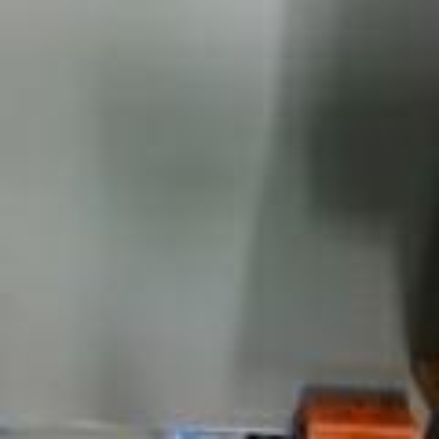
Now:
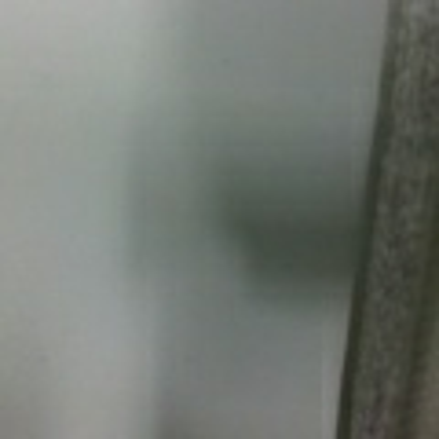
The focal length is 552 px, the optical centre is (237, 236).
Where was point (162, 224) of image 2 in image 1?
[105, 177]
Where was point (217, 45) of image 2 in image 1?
[147, 14]
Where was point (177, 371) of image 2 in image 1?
[125, 305]
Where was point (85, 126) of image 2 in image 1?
[28, 88]
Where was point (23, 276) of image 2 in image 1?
out of view
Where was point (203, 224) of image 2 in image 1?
[142, 176]
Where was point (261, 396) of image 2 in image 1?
[200, 323]
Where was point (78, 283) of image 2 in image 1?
[30, 232]
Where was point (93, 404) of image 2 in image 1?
[50, 337]
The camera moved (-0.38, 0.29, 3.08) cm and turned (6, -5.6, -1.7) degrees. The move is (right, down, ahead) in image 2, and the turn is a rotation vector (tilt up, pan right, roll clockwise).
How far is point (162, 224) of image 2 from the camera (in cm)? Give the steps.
Same point in image 1: (105, 177)
Lens distortion: small
Corrected for the turn = (105, 177) rotated by (-6, 5.6, 1.7) degrees = (162, 233)
Shift in y = 233 - 224 = 9 px, too small to triangulate
Depth ≈ 20.7 cm
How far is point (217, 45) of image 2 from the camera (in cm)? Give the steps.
Same point in image 1: (147, 14)
Lens distortion: small
Corrected for the turn = (147, 14) rotated by (-6, 5.6, 1.7) degrees = (209, 79)
Shift in y = 79 - 45 = 34 px
Pixels from centre = 79 - 236 = -157 px
Depth = (focal length × move down - pixels from centre × move ahead) / shift = (552 × 0.29 - (-157) × 3.08) / 34 = (160.08 - (-483.56)) / 34 = 643.64 / 34 = 18.9 cm
